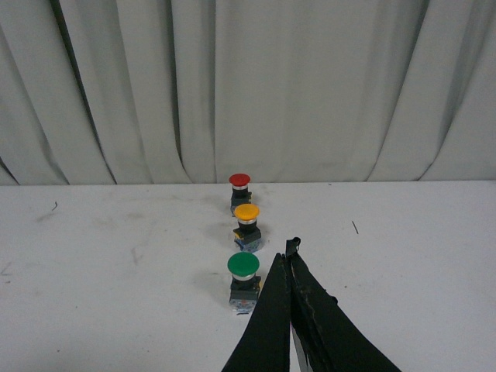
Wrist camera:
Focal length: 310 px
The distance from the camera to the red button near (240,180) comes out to 21.8 inches.
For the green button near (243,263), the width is 1.4 inches.
